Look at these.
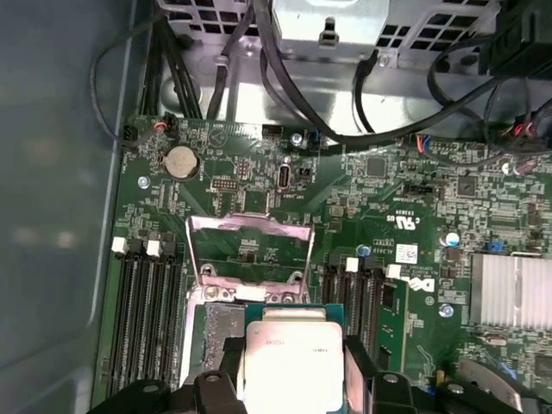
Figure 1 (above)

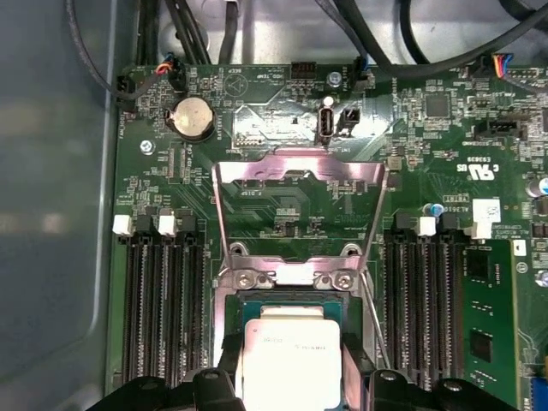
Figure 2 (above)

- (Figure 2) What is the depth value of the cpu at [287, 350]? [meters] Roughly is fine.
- 0.15 m.
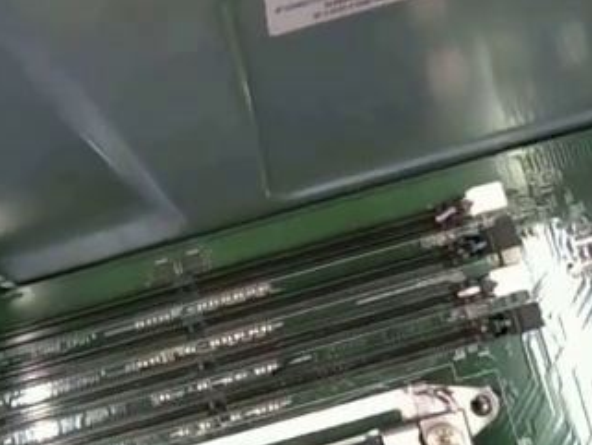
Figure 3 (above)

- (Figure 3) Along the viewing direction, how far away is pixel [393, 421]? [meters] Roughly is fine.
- 0.18 m.
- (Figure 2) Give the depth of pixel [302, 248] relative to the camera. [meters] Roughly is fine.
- 0.17 m.
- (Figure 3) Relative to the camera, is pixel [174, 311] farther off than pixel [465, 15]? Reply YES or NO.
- YES.
